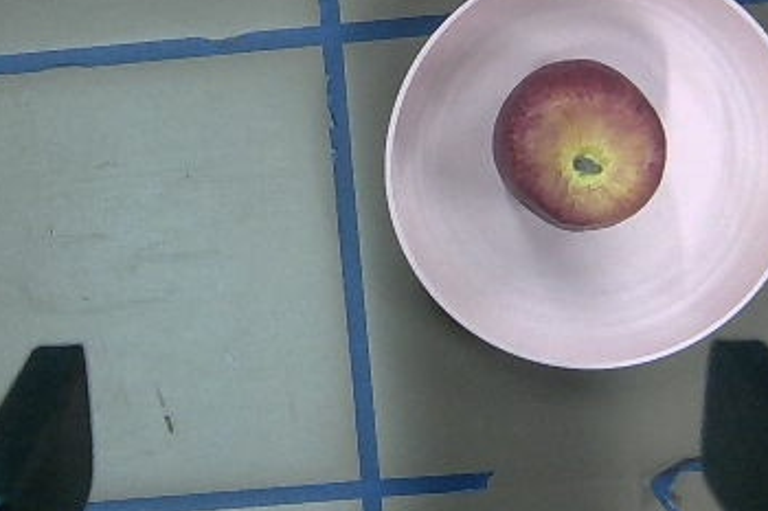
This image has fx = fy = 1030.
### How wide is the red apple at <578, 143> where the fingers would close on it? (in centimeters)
The span of the red apple at <578, 143> from edge to edge is 7.4 centimeters.

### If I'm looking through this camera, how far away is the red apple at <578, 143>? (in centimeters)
The red apple at <578, 143> has a depth from the camera of 43.8 centimeters.

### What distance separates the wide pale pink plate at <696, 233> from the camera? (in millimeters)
Relative to the camera, the wide pale pink plate at <696, 233> sits at a depth of 508 millimeters.

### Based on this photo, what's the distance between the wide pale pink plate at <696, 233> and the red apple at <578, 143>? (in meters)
Taking depth into account, the wide pale pink plate at <696, 233> and the red apple at <578, 143> are 0.113 meters apart.

